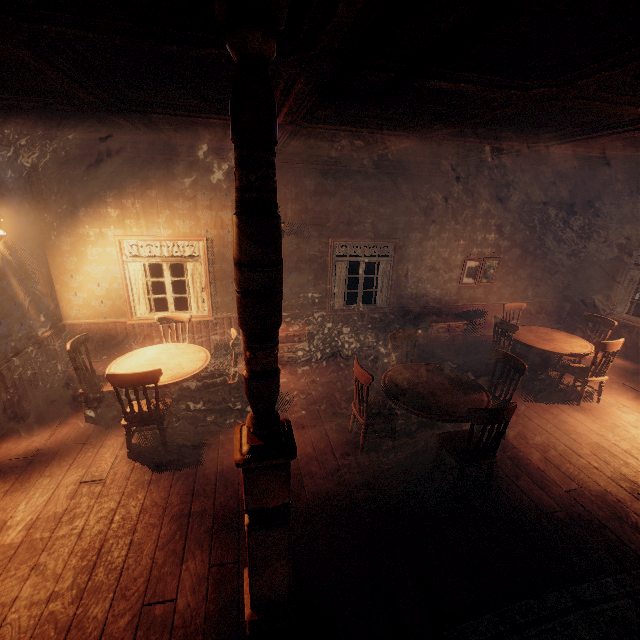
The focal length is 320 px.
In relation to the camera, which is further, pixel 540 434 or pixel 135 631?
pixel 540 434

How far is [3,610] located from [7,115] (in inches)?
195

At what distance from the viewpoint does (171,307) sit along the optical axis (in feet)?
21.1

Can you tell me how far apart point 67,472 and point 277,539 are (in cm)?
316

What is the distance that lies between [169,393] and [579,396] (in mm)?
6733

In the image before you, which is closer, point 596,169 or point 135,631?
point 135,631

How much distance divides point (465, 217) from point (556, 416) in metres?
4.44

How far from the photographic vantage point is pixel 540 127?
136 inches

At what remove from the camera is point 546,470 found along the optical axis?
4.07 meters

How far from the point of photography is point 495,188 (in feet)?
23.6

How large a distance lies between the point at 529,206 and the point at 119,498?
9.41 m

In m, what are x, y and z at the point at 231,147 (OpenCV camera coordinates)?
(-1.48, -2.89, 5.36)

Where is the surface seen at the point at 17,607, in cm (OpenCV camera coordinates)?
(-240, 228, 254)

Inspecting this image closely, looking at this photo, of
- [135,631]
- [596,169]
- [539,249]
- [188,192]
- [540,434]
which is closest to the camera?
[135,631]

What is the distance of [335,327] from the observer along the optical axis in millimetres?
7367

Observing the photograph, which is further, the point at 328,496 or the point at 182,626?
the point at 328,496

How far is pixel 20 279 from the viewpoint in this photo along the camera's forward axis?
493 cm

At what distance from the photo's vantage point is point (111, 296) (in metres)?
6.09

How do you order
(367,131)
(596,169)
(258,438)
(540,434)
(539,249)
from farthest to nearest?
(539,249), (596,169), (540,434), (367,131), (258,438)

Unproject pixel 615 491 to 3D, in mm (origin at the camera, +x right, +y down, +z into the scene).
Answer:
(3504, 2034, 3795)

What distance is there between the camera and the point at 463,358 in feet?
23.2

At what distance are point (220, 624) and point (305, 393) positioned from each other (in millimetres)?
3308

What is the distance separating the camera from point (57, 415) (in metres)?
4.76
